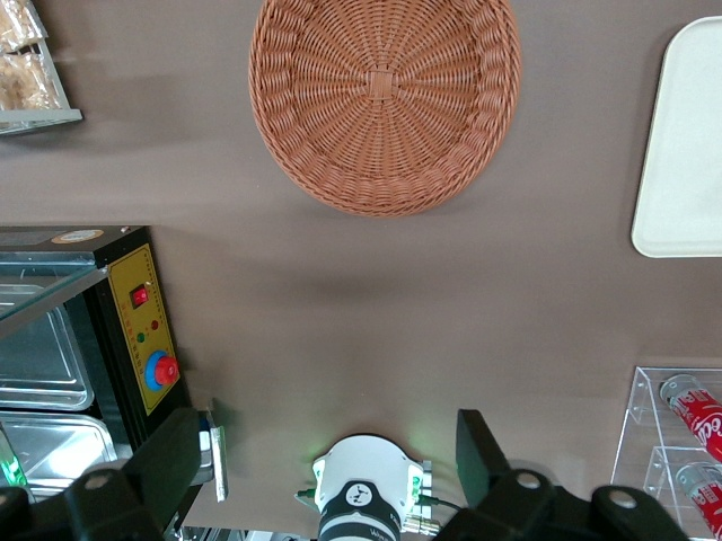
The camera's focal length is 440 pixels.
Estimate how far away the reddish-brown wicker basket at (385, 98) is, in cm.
49.1
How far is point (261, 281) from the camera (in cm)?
64.1
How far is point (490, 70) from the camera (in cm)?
48.3
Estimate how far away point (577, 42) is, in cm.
48.0
